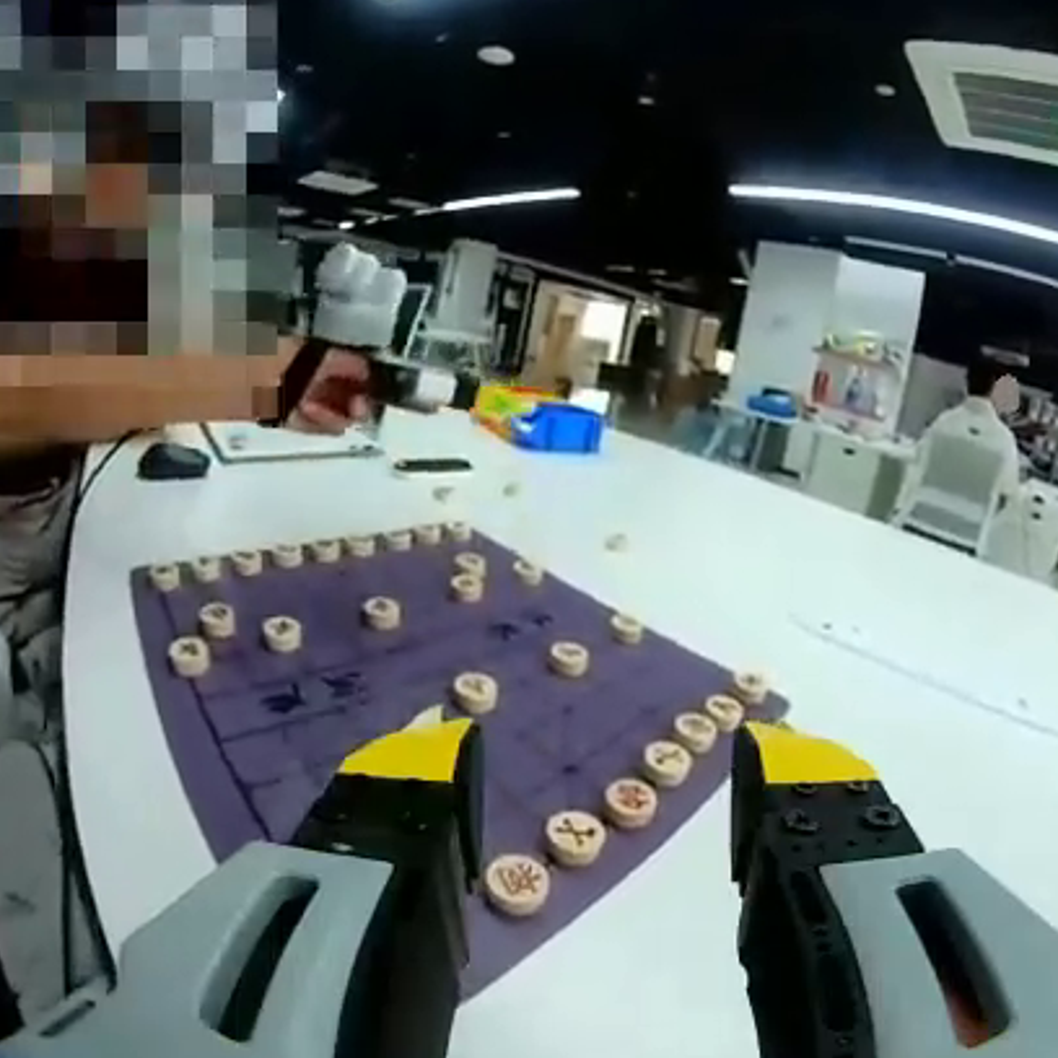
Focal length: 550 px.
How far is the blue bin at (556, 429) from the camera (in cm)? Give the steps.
Actual span ≈ 17.6 cm
Opposite edges: (512, 427), (602, 427)
Span in pixels = 602 - 512 = 90 px
Depth = focal length × actual span / span in pixels = 550 × 17.6 / 90 = 107.6 cm
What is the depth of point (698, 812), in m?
0.253
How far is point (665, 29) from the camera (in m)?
2.024
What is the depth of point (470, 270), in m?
5.253
